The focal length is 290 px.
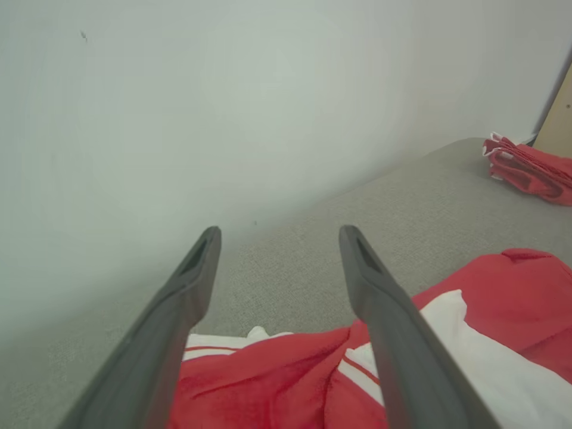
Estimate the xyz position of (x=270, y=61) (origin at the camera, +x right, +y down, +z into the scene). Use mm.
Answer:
(-22, -219, 407)

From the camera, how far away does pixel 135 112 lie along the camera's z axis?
0.34 metres

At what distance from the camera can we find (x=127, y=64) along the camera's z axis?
0.31 m

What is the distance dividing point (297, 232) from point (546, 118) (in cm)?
137.7

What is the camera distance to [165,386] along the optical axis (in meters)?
0.06

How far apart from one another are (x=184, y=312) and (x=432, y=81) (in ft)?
2.42

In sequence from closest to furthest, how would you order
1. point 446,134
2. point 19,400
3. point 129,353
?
point 129,353 → point 19,400 → point 446,134

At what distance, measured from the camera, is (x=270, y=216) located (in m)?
0.57

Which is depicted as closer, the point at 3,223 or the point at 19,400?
the point at 19,400

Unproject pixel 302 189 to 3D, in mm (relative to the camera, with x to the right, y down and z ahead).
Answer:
(32, -50, 581)

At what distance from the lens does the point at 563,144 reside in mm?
1118

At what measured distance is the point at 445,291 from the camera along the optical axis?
273 millimetres

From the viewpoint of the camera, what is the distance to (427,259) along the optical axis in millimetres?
336

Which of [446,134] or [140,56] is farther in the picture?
[446,134]

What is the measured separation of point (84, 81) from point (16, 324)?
1.158 feet

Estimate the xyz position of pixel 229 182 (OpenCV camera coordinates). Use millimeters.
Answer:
(-93, -53, 471)

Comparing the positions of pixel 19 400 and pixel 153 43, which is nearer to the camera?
pixel 19 400

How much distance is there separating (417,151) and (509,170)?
328mm

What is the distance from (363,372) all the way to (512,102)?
1087mm

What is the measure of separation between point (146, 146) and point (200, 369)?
11.23 inches

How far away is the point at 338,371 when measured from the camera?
0.675ft

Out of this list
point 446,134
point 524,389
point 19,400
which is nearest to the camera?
point 524,389

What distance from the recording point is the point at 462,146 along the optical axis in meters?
0.60
